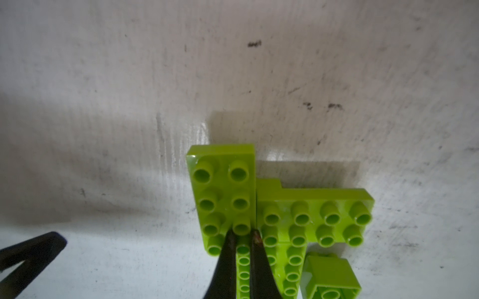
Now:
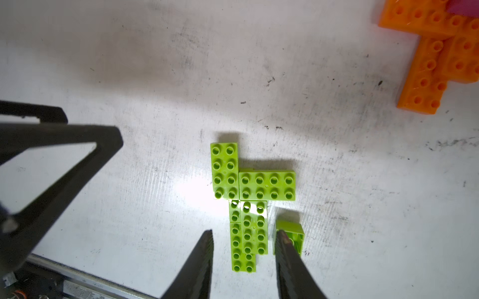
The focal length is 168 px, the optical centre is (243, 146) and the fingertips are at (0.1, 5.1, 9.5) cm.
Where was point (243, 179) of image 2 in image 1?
[269, 217]
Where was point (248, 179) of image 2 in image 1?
[279, 216]
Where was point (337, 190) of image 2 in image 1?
[417, 212]
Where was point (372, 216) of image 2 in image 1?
[455, 240]
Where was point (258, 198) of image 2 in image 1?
[295, 244]
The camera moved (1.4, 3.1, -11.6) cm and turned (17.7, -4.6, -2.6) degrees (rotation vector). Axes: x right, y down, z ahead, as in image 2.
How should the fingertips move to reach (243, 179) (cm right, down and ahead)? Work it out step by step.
In image 1: (269, 217)
Lens distortion: small
Without the rotation = (269, 217) rotated by (-17.7, 4.6, 2.6) degrees = (285, 294)
Disparity in y = 294 - 179 = 115 px
Pixels from centre = 294 - 146 = 148 px
Depth = (focal length * move down - pixels from centre * move ahead) / disparity = (168 * 3.1 - 148 * (-11.6)) / 115 = (520.8 - (-1716.8)) / 115 = 2237.6 / 115 = 19.5 cm
Right of the camera ~ 0.0 cm
Down from the camera ~ 3.6 cm
Offset = (right, down, depth) - fingertips = (0.0, 3.6, 19.5) - (0.1, 5.1, 9.5) = (-0.1, -1.5, 10.0) cm
Would closing now pinch that exact spot? no
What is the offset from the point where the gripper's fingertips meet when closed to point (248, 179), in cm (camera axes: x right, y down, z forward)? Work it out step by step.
In image 1: (279, 216)
Lens distortion: small
Without the rotation = (279, 216) rotated by (-17.7, 4.6, 2.6) degrees = (298, 294)
Disparity in y = 294 - 179 = 115 px
Pixels from centre = 294 - 146 = 148 px
Depth = (focal length * move down - pixels from centre * move ahead) / disparity = (168 * 3.1 - 148 * (-11.6)) / 115 = (520.8 - (-1716.8)) / 115 = 2237.6 / 115 = 19.5 cm
Right of the camera ~ 0.6 cm
Down from the camera ~ 3.6 cm
Offset = (right, down, depth) - fingertips = (0.6, 3.6, 19.5) - (0.1, 5.1, 9.5) = (0.5, -1.5, 10.0) cm
Would closing now pinch that exact spot? no
